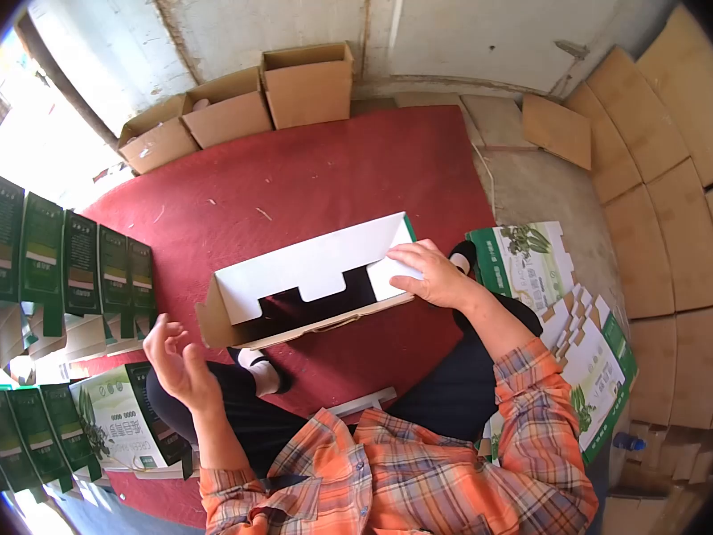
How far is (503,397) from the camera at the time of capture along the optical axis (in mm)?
322

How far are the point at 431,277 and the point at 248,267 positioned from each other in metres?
0.292

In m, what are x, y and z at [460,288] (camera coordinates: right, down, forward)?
(0.139, 0.029, 0.347)

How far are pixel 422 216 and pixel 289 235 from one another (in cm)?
42.6

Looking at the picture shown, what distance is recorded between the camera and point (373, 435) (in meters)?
0.363

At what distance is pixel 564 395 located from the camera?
24.5 centimetres

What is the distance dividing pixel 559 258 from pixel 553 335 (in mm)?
302

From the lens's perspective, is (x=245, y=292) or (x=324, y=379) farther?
(x=324, y=379)

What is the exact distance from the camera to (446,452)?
285 mm

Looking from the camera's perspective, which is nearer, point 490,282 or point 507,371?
point 507,371

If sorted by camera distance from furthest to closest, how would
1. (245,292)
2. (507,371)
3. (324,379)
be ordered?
(324,379)
(245,292)
(507,371)

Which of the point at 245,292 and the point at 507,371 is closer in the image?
the point at 507,371

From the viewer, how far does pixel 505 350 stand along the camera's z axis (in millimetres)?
320

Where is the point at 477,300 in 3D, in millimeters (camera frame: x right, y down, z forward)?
(162, 44, 338)

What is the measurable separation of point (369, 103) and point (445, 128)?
31.8 centimetres

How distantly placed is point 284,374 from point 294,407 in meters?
0.104

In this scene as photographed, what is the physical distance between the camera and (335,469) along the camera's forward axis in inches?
11.34

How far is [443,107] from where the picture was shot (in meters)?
0.843

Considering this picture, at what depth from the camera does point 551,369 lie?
27.5cm

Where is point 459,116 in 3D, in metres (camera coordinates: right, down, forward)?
(0.381, -0.557, 0.844)

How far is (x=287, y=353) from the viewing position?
74.1 cm

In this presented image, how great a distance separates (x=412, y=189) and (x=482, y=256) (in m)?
0.313

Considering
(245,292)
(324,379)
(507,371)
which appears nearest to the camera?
(507,371)
